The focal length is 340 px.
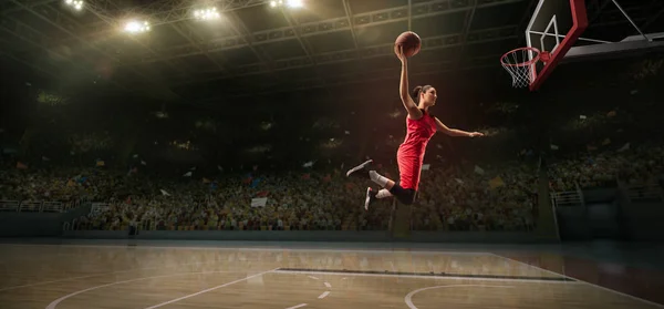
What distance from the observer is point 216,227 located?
15742mm

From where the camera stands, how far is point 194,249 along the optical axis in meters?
11.3

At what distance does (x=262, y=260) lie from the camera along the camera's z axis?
8625mm

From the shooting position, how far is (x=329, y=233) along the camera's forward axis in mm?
14219

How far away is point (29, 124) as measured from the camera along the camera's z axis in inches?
696

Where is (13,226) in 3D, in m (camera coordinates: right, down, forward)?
(-14.89, 3.37, 15.82)

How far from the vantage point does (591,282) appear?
5383 mm

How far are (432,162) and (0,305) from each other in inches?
663

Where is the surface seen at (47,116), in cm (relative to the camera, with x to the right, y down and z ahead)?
(-1514, -200, 1795)

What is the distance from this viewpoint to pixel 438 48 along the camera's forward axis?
560 inches

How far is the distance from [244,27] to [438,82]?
33.1 feet

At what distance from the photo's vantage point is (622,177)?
12.2 m

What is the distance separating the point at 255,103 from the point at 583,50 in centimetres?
1752

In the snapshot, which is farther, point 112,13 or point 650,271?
point 112,13

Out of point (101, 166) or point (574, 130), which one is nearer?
point (574, 130)

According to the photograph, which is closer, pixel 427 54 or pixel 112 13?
pixel 112 13

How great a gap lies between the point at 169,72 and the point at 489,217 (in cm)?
1629

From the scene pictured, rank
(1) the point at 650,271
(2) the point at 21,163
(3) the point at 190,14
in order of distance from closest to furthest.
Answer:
(1) the point at 650,271
(3) the point at 190,14
(2) the point at 21,163

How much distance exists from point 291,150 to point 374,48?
28.5ft

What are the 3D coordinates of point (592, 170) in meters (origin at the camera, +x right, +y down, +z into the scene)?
(10.61, 0.63, 13.76)

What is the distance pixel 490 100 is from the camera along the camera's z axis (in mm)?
17734

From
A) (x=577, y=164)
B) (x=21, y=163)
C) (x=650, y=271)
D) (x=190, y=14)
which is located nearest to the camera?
(x=650, y=271)

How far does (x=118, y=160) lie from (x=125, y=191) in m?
2.38
